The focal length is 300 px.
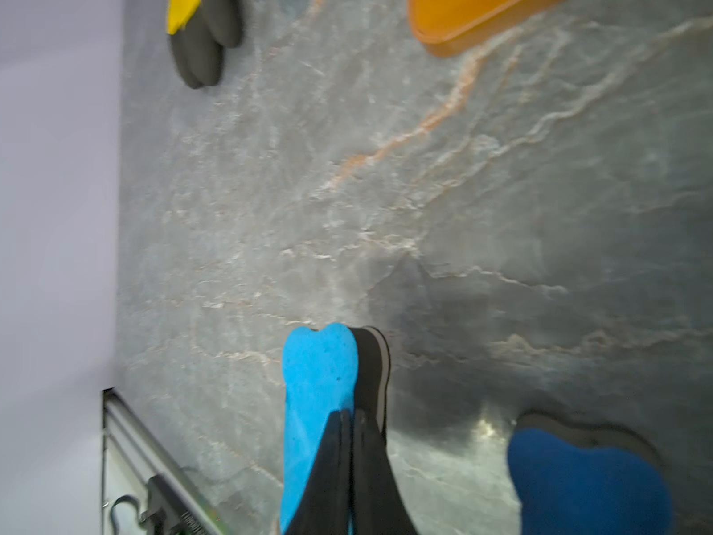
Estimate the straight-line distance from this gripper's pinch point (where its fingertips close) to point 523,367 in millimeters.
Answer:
66

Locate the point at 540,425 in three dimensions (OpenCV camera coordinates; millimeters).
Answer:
(60, 48, 101)

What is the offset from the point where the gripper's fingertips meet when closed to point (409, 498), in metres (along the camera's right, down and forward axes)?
(0.026, 0.048, 0.042)

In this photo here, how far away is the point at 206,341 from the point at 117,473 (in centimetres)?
31.2

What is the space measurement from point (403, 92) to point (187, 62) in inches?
7.93

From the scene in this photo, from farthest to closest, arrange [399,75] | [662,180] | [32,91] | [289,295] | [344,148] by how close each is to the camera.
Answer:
1. [32,91]
2. [289,295]
3. [344,148]
4. [399,75]
5. [662,180]

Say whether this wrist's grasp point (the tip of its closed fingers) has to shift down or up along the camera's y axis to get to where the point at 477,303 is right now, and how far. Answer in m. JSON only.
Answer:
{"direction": "up", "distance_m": 0.035}

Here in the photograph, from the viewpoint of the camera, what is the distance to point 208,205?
25.1 centimetres

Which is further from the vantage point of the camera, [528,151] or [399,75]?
[399,75]

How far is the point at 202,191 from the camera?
257 mm

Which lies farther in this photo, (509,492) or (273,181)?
(273,181)

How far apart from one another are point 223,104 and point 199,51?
0.124ft

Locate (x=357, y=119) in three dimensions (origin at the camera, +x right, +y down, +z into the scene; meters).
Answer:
(0.000, -0.072, 0.154)

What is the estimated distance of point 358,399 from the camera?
0.277 ft

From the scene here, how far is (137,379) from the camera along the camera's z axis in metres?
0.358

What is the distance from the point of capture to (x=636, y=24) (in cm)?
9.1

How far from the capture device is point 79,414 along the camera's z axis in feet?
1.372

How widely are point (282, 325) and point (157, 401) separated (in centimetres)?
23.5

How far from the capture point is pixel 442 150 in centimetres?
12.7

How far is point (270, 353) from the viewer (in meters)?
0.199

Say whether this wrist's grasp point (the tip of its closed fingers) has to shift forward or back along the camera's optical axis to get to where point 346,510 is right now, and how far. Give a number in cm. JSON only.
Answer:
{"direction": "back", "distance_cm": 3.4}

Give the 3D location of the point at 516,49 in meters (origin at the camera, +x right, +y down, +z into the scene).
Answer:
(0.058, -0.074, 0.109)

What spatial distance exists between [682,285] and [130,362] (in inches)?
19.28

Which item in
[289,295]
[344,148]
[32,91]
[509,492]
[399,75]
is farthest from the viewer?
[32,91]

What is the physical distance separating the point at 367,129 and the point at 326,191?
0.038 metres

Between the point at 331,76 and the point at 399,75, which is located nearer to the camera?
the point at 399,75

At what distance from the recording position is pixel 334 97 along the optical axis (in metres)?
0.164
